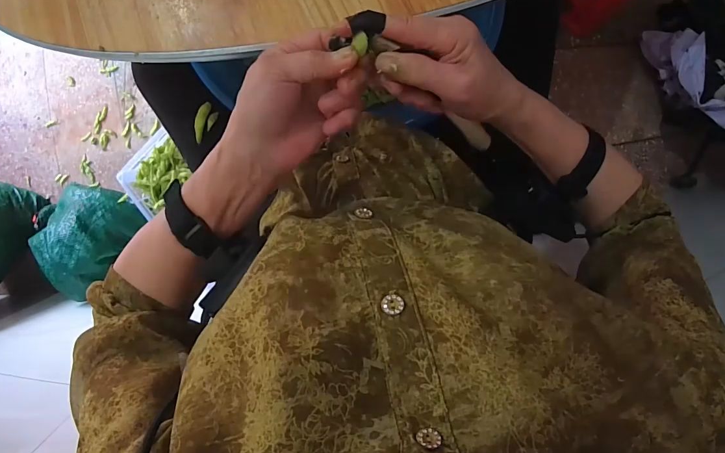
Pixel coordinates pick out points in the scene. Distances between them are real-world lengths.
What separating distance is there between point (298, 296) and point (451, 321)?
0.082 meters

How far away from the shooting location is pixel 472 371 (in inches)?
7.08

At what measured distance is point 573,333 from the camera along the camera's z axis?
17.9cm

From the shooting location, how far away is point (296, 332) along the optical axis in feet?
0.645

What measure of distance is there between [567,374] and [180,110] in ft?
1.709

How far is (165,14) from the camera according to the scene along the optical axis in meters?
0.284

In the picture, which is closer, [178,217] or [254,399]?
[254,399]

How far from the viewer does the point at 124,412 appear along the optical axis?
195 millimetres

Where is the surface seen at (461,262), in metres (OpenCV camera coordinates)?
(0.058, 0.021, 0.229)

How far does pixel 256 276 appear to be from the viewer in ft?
0.744

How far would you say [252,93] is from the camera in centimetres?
24.8

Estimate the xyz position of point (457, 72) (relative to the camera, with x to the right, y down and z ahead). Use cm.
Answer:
(6.7, -10.2, 25.3)

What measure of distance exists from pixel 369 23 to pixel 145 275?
251 millimetres

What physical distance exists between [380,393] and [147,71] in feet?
1.670

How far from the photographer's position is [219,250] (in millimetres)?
278

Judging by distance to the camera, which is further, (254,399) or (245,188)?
(245,188)

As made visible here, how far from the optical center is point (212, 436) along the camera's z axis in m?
0.165

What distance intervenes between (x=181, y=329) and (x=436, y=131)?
0.354 m

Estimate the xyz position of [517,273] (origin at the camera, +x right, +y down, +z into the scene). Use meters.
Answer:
(0.089, 0.027, 0.214)

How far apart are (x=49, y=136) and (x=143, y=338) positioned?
4.048ft
